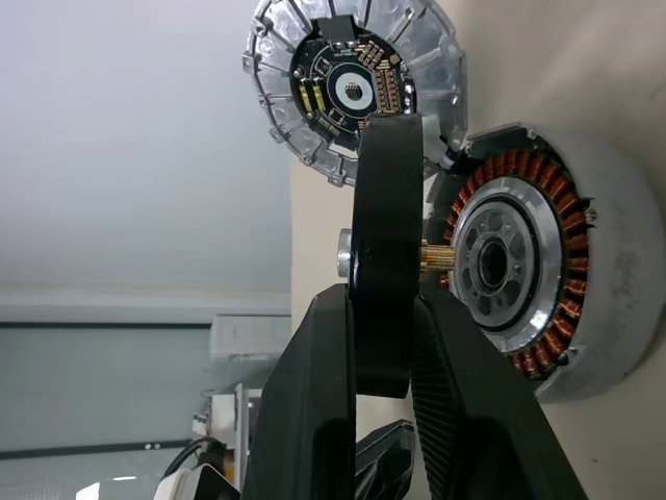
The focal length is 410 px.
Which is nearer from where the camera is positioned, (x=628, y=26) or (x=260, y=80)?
(x=628, y=26)

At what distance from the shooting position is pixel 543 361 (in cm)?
11.4

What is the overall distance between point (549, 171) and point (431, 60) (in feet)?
0.175

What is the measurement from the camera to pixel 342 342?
0.070 meters

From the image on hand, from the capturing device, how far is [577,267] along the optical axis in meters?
0.104

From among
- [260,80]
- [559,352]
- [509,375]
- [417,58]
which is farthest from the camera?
[260,80]

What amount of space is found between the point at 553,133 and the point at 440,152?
0.171 feet

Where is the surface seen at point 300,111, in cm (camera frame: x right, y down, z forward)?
(-1.2, -5.9, 17.7)

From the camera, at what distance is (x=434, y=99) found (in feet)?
0.474

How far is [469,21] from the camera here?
20.2cm

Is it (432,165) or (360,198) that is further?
(432,165)

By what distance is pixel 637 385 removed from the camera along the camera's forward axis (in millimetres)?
110

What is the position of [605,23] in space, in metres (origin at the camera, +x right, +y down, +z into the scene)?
(0.085, -0.070, 0.125)

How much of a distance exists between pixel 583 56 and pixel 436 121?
5.0cm

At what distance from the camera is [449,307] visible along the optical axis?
0.080 metres

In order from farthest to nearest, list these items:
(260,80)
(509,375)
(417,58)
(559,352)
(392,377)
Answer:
(260,80) → (417,58) → (559,352) → (392,377) → (509,375)

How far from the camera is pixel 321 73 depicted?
162 millimetres

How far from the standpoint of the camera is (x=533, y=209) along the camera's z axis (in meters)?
0.120

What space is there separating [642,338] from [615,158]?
1.81 inches

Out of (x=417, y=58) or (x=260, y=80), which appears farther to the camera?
(x=260, y=80)

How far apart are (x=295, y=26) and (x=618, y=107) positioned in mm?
109

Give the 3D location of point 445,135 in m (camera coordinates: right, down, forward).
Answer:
(0.044, -0.042, 0.152)

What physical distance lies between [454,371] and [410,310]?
20 mm
